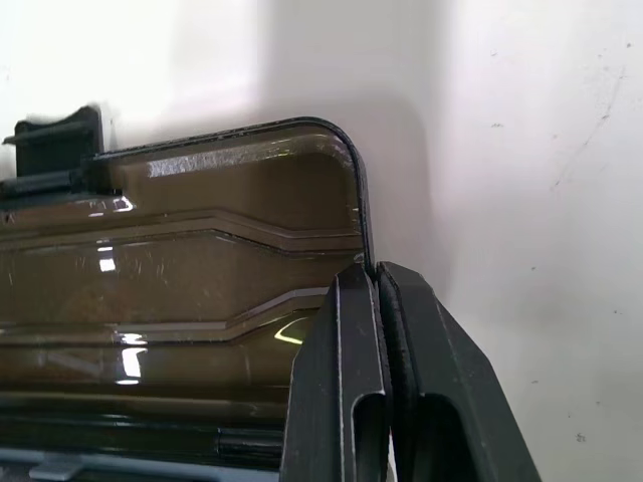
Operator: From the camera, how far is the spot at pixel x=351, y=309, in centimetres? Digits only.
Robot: 7.2
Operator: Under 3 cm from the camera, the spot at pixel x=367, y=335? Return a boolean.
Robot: false
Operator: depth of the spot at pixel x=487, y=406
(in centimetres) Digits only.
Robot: 5.7
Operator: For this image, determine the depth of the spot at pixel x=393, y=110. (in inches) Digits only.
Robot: 4.1
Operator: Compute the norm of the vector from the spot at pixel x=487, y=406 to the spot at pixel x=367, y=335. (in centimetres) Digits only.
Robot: 2.1
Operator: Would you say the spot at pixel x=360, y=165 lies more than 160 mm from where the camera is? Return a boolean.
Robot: false
